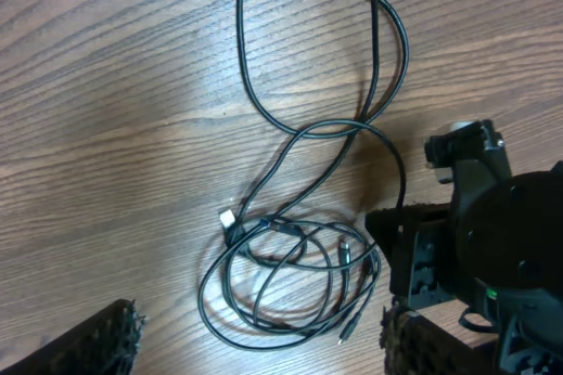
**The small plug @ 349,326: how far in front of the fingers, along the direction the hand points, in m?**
around 0.219 metres

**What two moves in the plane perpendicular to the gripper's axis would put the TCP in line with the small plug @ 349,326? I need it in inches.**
3.7 inches to the right, then 9.2 inches down

